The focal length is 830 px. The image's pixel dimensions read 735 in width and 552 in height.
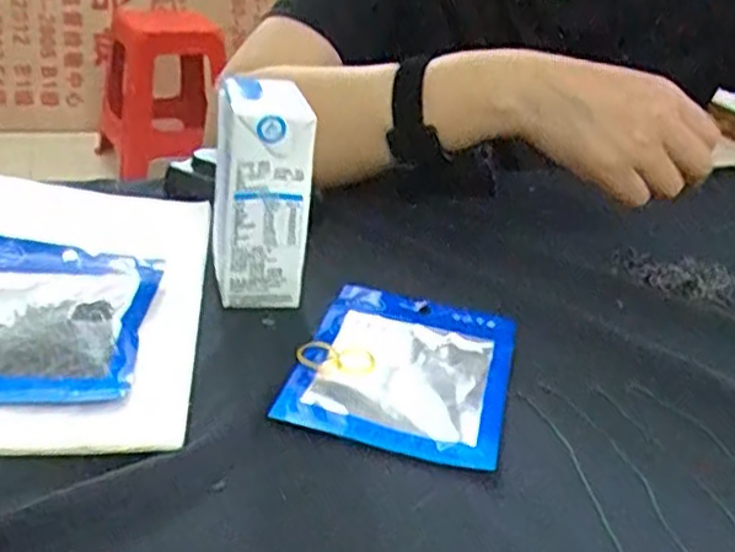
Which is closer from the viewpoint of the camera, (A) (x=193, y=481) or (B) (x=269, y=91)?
(A) (x=193, y=481)

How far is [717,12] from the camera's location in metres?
0.79

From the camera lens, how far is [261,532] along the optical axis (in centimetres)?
31.5

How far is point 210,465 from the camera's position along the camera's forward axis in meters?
0.32

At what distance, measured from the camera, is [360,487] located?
329mm

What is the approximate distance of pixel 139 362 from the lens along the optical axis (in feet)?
1.16

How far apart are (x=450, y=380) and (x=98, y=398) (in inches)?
6.21

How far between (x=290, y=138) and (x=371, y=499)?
6.68 inches

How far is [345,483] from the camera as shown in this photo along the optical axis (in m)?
0.33

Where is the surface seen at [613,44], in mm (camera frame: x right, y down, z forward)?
(229, -215, 767)

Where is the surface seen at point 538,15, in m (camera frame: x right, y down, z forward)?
(0.151, -0.230, 0.728)

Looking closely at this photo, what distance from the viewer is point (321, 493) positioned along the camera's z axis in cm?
32.9

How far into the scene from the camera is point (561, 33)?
0.74 metres

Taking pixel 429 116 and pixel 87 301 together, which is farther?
pixel 429 116

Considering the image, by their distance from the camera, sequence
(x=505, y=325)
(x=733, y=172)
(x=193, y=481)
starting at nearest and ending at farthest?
(x=193, y=481), (x=505, y=325), (x=733, y=172)

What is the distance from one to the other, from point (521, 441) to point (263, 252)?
0.519ft

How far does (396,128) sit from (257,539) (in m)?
0.30

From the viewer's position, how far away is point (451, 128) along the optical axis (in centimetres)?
52.2

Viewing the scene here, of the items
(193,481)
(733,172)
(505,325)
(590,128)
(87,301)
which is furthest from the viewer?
(733,172)

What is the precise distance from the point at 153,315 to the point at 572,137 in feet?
0.89

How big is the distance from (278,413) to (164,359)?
60 millimetres

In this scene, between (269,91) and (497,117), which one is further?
(497,117)

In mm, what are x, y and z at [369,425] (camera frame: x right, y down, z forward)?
(1, 65, 357)
